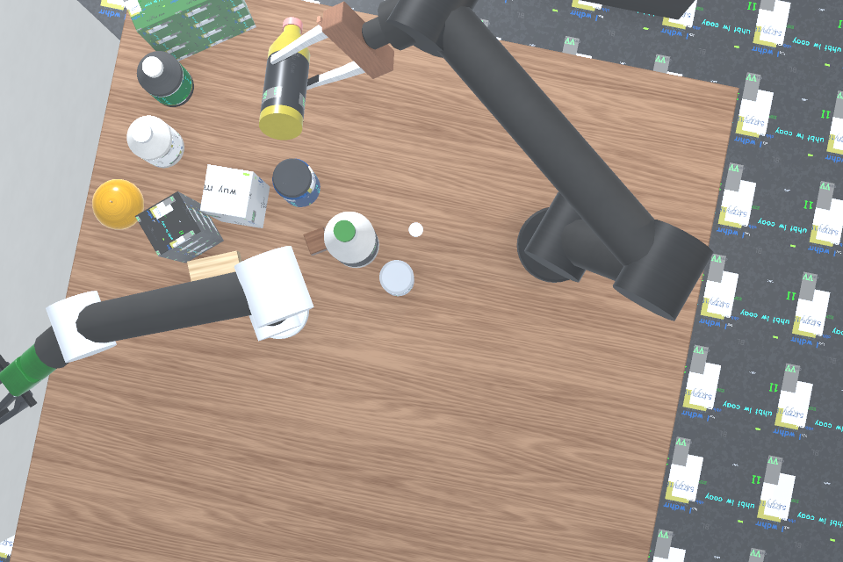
Q: For this image, determine the depth of the bottle at (285, 87). No need to be exact.
A: Approx. 1.6 metres
Q: For this image, determine the depth of the box at (234, 196). No need to be exact.
A: Approx. 1.7 metres
Q: For this image, determine the depth of the jar at (296, 182). No need to be exact.
A: Approx. 1.8 metres
